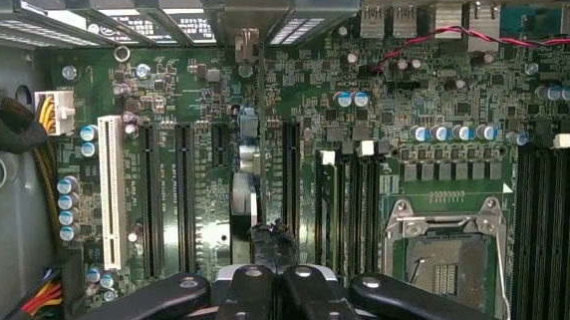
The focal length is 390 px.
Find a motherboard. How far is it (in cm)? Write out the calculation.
Location: (318, 153)
Edges: (59, 158), (518, 171)
Span in pixels = √((518 − 59)² + (171 − 158)²) = 459 px
True span ≈ 27.4 cm
Distance from the camera = focal length × true span / span in pixels = 390 × 27.4 / 459 = 23.3 cm
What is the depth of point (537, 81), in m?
0.23
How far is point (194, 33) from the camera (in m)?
0.18
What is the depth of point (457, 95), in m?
0.23
